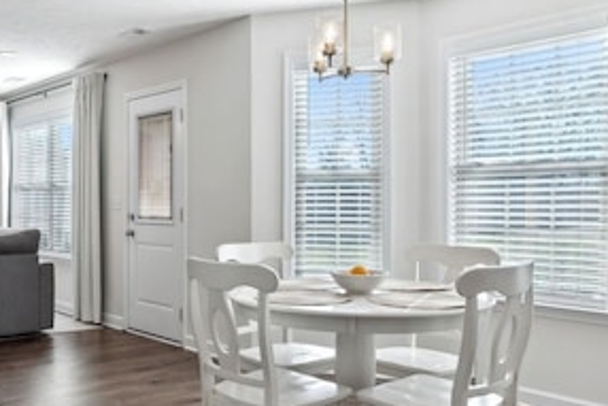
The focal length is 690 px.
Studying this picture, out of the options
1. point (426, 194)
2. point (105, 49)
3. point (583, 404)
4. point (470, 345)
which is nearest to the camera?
point (470, 345)

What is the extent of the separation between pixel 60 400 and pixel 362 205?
236 cm

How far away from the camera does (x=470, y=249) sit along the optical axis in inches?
139

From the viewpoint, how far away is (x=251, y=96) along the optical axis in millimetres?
5013

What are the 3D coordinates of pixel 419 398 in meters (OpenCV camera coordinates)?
(0.40, 0.71, 2.57)

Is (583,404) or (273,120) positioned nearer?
(583,404)

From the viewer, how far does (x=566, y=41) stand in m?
4.14

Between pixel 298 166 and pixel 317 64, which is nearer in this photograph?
pixel 317 64

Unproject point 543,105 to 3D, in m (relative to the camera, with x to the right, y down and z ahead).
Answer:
(1.36, -0.57, 4.24)

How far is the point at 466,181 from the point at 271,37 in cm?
172

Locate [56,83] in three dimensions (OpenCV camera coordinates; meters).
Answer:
(-2.71, -1.30, 7.23)

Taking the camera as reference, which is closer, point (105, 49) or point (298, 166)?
point (298, 166)

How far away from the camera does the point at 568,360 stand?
4.12 metres

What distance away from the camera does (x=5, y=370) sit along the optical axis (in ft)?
14.9

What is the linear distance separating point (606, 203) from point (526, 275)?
1.69 m

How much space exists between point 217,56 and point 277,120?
81cm

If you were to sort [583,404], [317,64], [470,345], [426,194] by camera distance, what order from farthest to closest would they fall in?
[426,194] > [583,404] > [317,64] > [470,345]

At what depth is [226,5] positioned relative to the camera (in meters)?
4.78

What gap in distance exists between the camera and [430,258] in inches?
145

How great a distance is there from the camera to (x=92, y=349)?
5331mm

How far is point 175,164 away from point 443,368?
334cm

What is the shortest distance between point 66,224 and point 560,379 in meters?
5.16

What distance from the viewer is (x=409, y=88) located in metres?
4.79
